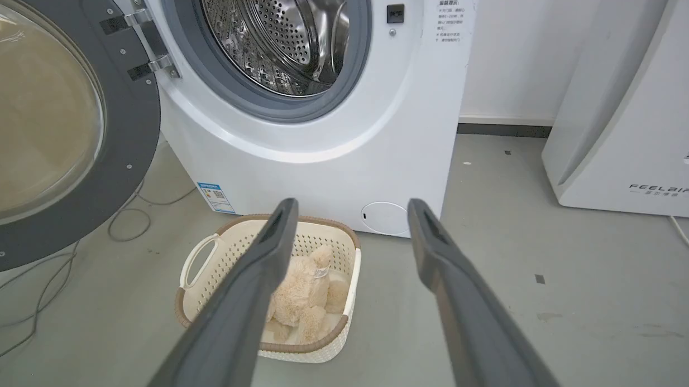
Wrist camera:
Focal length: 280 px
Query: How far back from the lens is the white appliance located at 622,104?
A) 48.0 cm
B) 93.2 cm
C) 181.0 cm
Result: A) 48.0 cm
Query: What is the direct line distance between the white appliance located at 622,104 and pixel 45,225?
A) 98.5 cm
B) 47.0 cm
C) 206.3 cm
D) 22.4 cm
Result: A) 98.5 cm
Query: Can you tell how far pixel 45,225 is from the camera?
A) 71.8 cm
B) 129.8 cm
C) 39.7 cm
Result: C) 39.7 cm
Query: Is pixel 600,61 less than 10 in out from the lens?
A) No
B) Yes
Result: A) No
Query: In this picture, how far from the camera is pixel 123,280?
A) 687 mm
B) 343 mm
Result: A) 687 mm
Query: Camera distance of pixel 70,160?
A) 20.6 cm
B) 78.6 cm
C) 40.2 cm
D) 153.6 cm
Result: C) 40.2 cm
